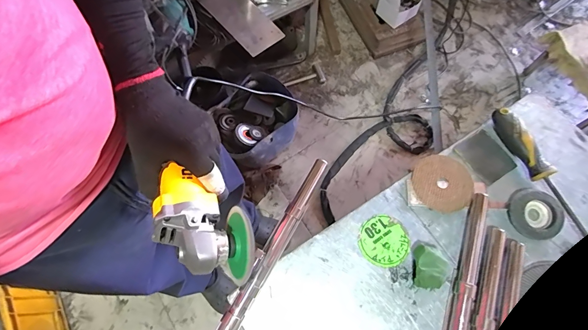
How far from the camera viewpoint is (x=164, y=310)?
1235 mm

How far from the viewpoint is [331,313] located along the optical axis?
1.327 feet

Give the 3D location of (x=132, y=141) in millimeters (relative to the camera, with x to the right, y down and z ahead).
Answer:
(-197, -29, 397)

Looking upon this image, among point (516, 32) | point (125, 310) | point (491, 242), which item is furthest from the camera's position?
point (516, 32)

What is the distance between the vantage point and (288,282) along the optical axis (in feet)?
1.37

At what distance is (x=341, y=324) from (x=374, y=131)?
1161mm

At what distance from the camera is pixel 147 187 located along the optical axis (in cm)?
40.6

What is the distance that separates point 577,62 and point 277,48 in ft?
4.18

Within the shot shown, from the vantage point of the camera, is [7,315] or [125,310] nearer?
[7,315]

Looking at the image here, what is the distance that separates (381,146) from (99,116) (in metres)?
1.25

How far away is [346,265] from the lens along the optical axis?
0.42 metres

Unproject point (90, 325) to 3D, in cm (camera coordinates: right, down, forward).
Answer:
(-75.8, 60.2, 121.5)

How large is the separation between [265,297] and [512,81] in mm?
1726

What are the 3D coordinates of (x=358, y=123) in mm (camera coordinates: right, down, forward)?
(294, -191, 1476)

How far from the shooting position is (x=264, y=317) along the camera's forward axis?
40.2 cm

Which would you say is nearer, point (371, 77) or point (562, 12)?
point (371, 77)

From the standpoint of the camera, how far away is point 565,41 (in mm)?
1340

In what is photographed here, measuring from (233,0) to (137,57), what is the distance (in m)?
0.98

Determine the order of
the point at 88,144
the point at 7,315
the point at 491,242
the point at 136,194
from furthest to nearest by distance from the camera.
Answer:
the point at 7,315
the point at 136,194
the point at 491,242
the point at 88,144

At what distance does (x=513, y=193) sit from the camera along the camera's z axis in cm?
45.2

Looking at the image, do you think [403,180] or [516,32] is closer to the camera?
[403,180]

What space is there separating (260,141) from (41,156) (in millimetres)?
964

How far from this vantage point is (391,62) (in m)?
1.65
